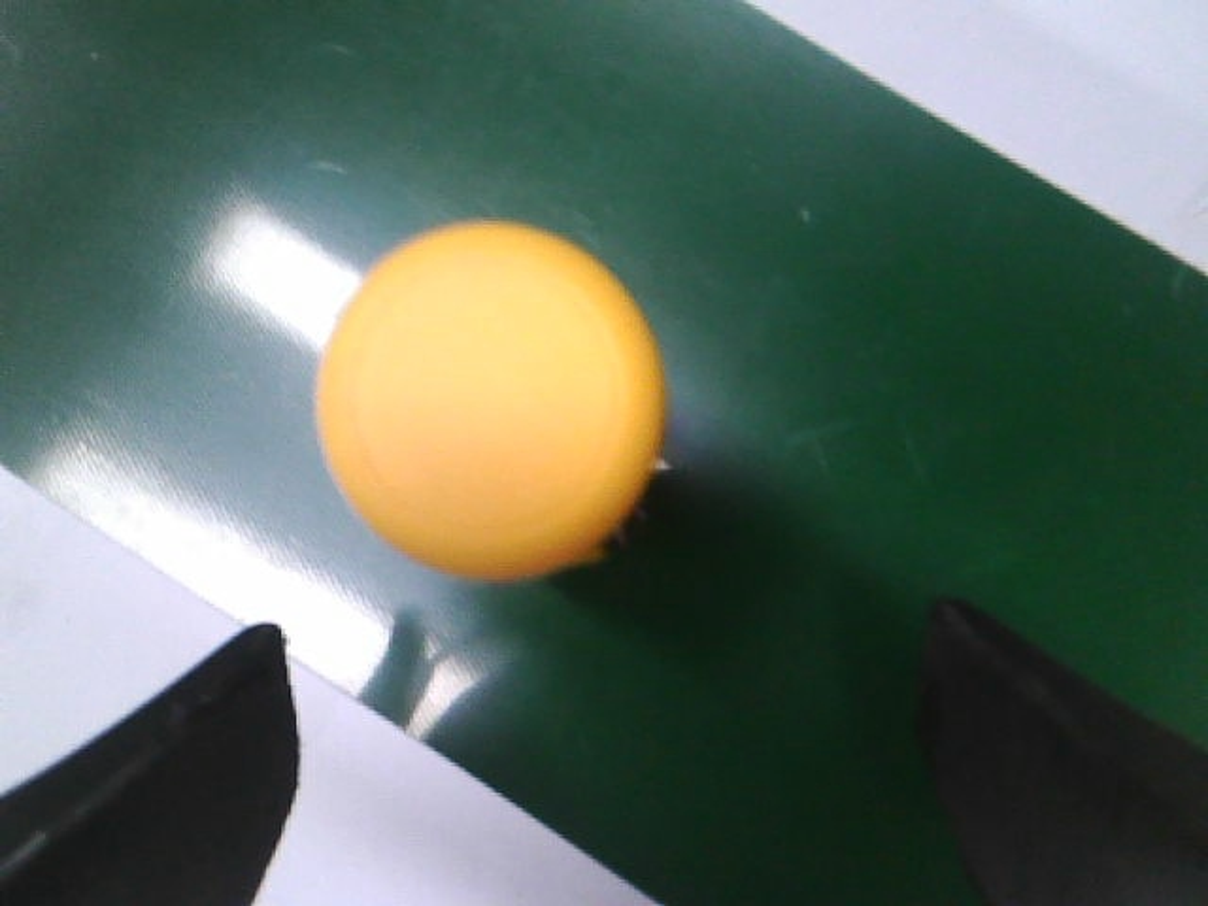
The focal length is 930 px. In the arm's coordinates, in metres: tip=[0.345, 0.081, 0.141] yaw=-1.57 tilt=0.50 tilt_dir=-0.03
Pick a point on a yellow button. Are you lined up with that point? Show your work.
Yellow button: at (493, 395)
Going straight down, the gripper lands at: (615, 648)
Gap right in the picture ≈ -0.011 m
Gap up in the picture ≈ 0.030 m
Picture right, in the arm's axes = (cos(yaw), sin(yaw)) = (cos(-1.57), sin(-1.57)) = (0.001, -1.000)
Picture up, in the arm's axes = (-sin(yaw), cos(yaw)) = (1.000, 0.001)
Move = gap right × picture right + gap up × picture up = -0.011 × (0.001, -1.000) + 0.030 × (1.000, 0.001) = (0.030, 0.011) m
New position = tip + move = (0.345, 0.081) + (0.030, 0.011) = (0.375, 0.092) m
Length of the move = √(0.030² + 0.011²) = 0.032 m
Lined up (within 0.02 m)? 0.032 ≥ 0.02, so no
